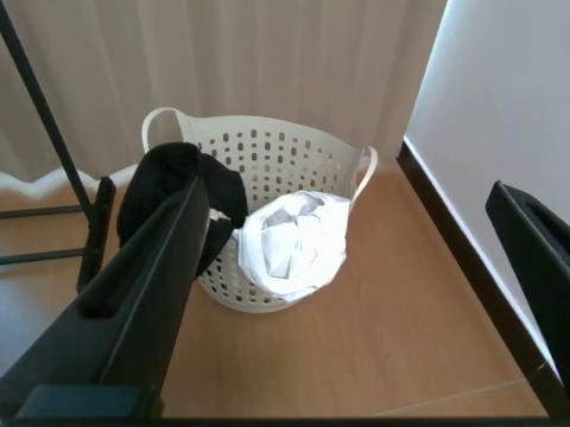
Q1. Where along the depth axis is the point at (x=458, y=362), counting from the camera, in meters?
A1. 0.856 m

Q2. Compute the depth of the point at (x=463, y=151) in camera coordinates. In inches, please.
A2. 39.8 in

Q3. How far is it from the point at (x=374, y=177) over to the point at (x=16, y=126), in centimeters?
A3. 104.1 cm

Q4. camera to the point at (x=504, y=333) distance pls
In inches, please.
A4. 35.1 in

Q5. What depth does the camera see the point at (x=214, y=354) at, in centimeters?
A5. 86.8 cm

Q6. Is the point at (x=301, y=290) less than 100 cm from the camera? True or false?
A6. True

